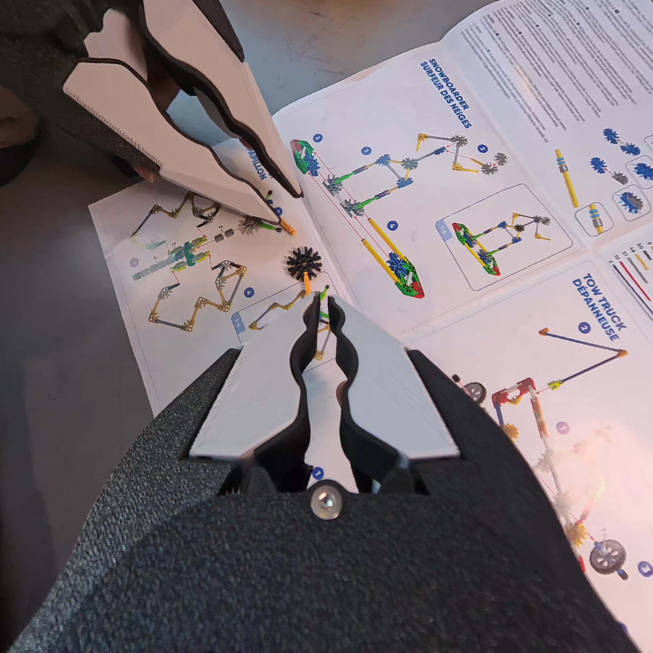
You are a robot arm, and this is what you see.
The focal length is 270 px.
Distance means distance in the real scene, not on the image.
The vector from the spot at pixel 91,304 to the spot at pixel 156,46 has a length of six inches.
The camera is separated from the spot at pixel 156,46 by five inches.
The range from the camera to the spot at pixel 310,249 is seven inches.
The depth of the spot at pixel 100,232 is eight inches.
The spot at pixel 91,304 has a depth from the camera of eight inches.
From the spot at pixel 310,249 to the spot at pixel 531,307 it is six inches.
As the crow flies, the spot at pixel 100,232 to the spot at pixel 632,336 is fourteen inches.
